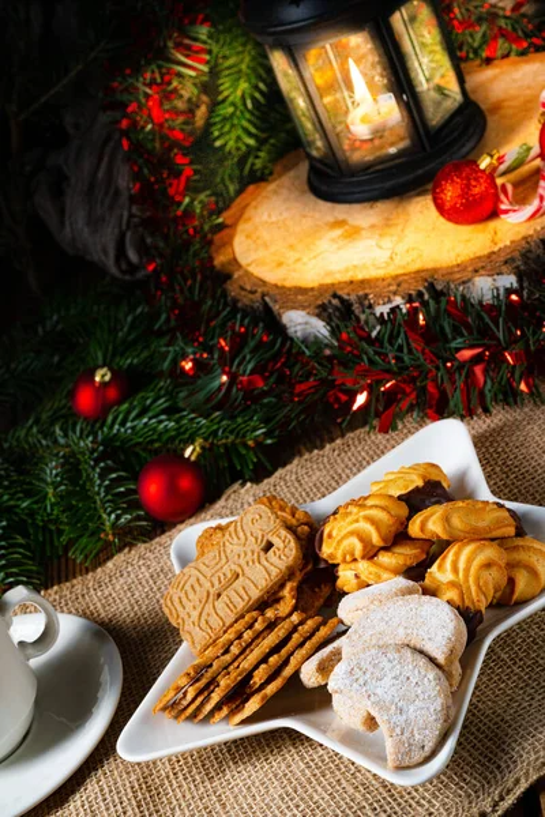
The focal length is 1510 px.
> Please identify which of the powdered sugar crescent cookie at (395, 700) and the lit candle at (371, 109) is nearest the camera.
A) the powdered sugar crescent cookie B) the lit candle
A) the powdered sugar crescent cookie
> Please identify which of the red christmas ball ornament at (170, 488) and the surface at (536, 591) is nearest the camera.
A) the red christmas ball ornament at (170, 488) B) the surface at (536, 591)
B) the surface at (536, 591)
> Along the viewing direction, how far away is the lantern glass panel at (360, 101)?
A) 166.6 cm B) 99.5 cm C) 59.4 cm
B) 99.5 cm
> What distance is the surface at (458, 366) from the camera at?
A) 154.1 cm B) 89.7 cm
B) 89.7 cm
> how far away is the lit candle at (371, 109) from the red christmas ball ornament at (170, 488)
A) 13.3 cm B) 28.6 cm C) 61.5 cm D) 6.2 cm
B) 28.6 cm
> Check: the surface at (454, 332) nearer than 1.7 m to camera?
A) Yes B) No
A) Yes
